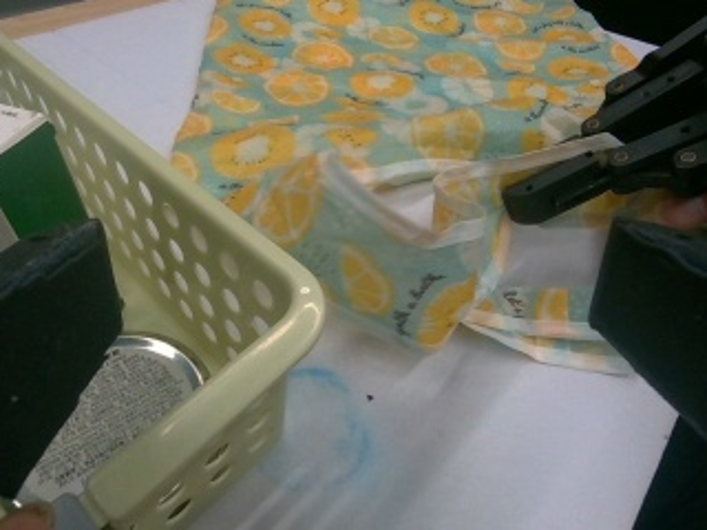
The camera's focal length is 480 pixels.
[request] I'd like to know the distance between the round silver lid at x=127, y=391 and the spot at x=347, y=131.
1: 20.2cm
2: 9.5cm
[reply] 1
[request] I'd like to know the distance between the spot at x=332, y=89 and the spot at x=370, y=162.
1: 5.4cm
2: 10.2cm
3: 19.2cm
[reply] 2
[request] I'd like to know the distance between the spot at x=323, y=69 and the spot at x=350, y=405.
1: 27.2cm
2: 15.9cm
[reply] 1
[request] I'd like to know the distance between the spot at x=347, y=431 and the spot at x=540, y=372.
1: 25.9cm
2: 8.8cm
3: 15.1cm
[reply] 2
[request] Which is further into the scene, the round silver lid at x=127, y=391 or the spot at x=370, y=162?
1: the round silver lid at x=127, y=391
2: the spot at x=370, y=162
[reply] 2
[request] Less than 31cm between the lens and the spot at x=350, y=405?
1: No
2: Yes
[reply] 2
[request] Would you say the spot at x=323, y=69 sits under 20cm away from the camera?
1: Yes
2: No
[reply] 2
[request] Tell me which of the spot at x=347, y=431 and the spot at x=332, y=89 sits nearer to the lens.
1: the spot at x=347, y=431
2: the spot at x=332, y=89
[reply] 1
